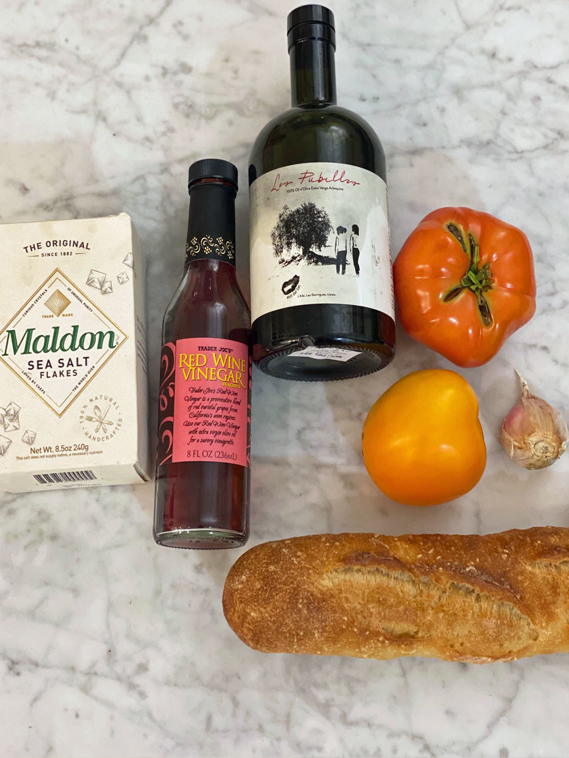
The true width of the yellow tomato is 7 centimeters.
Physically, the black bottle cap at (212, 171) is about 3 centimeters in length.
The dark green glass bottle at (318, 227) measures 7 centimeters across.
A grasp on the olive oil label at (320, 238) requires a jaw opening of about 8 centimeters.
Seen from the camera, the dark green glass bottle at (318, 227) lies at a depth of 51 centimeters.
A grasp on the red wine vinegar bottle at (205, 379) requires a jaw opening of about 5 centimeters.
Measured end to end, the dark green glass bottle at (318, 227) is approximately 20 centimeters.
